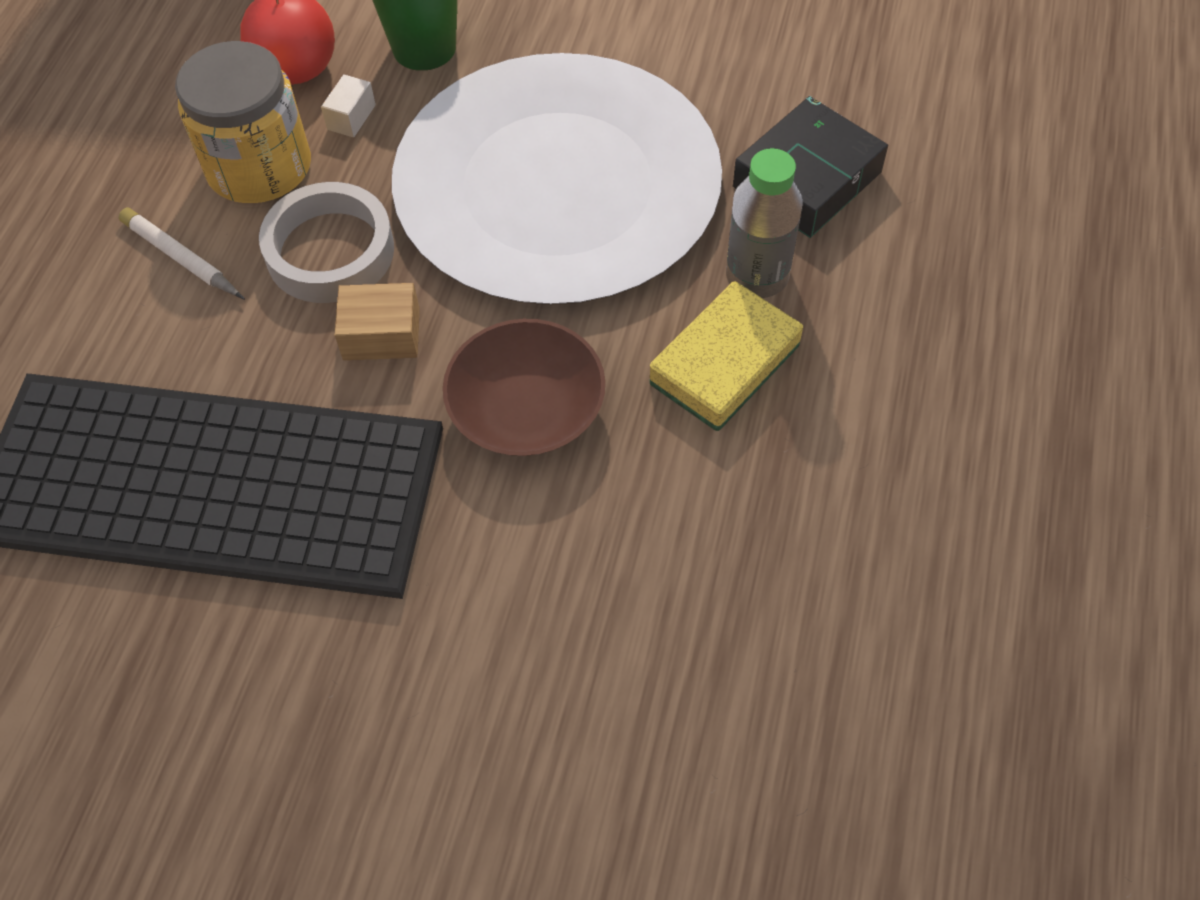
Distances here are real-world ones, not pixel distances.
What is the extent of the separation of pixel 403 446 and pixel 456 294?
144mm

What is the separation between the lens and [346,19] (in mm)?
1114

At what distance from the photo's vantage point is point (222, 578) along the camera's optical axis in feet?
2.786

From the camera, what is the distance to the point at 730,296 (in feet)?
3.039

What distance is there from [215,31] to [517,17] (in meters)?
0.259

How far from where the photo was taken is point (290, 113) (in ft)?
3.168

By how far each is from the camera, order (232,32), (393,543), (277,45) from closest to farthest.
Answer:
(393,543)
(277,45)
(232,32)

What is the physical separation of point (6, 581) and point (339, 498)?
8.82 inches

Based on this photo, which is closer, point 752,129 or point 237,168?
point 237,168

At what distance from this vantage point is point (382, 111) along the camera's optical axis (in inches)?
41.67

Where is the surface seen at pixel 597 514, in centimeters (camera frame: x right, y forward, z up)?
(-0.2, 86.8, -4.3)

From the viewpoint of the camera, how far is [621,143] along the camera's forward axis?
103.1 cm

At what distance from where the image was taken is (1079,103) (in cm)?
105.1

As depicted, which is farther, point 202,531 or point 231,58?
point 231,58

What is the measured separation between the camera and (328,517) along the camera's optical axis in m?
0.851

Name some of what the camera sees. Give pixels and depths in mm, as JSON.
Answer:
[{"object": "marker", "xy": [176, 251], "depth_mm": 972}, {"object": "jar", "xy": [243, 121], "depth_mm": 936}]

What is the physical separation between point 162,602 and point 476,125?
450mm

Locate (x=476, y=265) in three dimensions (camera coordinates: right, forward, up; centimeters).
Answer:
(-9.2, 96.0, 13.7)
